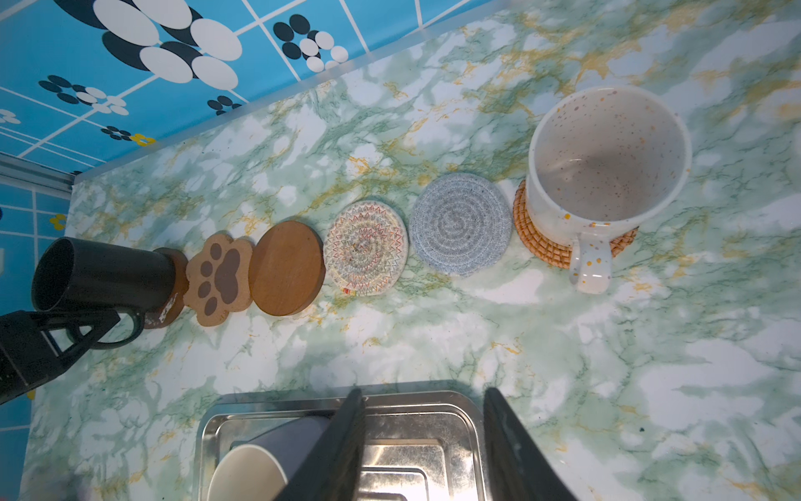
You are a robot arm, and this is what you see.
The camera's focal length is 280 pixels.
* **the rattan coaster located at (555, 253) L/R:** Right
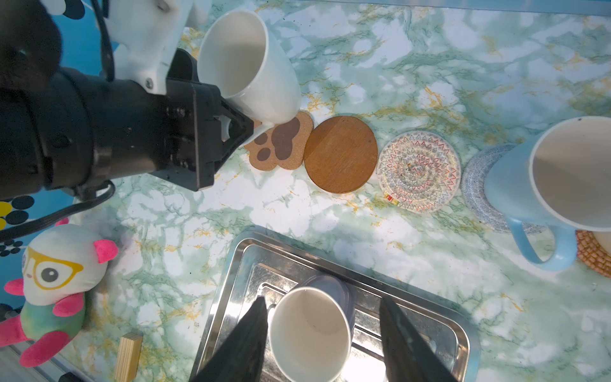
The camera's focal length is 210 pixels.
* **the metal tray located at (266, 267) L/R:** Left
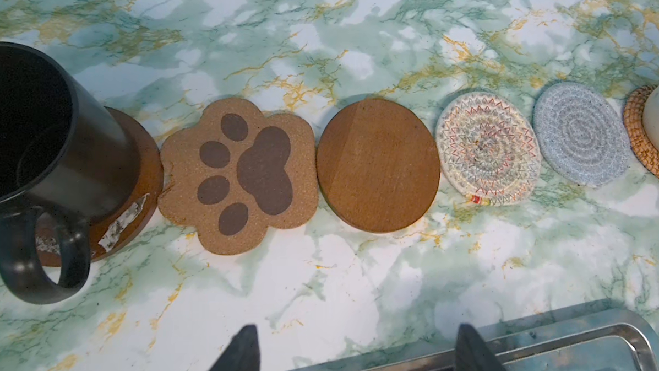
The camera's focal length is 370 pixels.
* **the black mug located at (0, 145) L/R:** Left
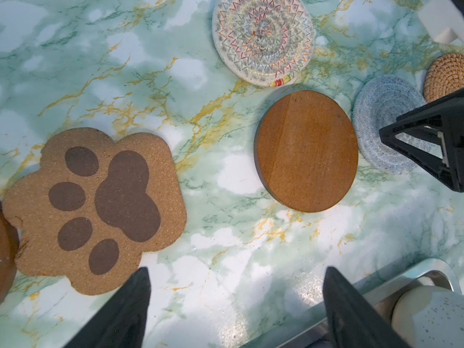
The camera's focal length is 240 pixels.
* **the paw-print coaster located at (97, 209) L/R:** Left
